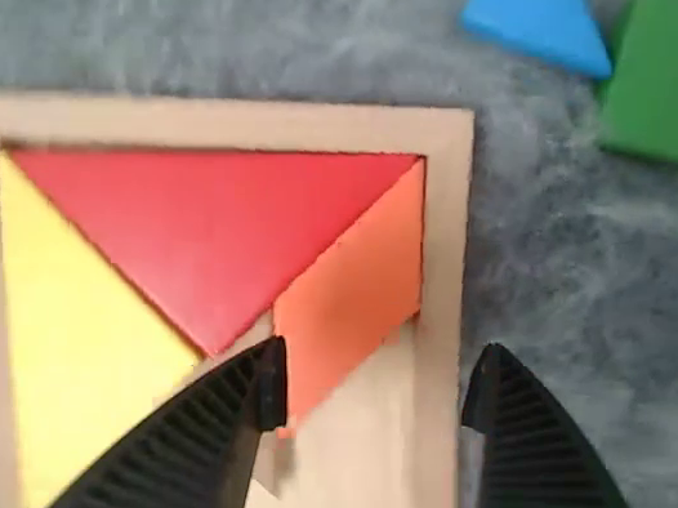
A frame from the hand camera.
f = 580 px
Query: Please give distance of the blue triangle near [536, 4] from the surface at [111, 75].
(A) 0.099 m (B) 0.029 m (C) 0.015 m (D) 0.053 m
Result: A
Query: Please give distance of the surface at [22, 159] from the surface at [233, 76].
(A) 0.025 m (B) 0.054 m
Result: B
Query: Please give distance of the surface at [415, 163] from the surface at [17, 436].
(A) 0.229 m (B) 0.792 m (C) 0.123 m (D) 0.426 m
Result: C
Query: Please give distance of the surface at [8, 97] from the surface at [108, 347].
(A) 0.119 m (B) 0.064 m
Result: B
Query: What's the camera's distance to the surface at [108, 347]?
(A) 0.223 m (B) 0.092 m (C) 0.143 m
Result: C
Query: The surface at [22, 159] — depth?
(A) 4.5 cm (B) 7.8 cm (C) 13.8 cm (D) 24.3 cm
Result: C
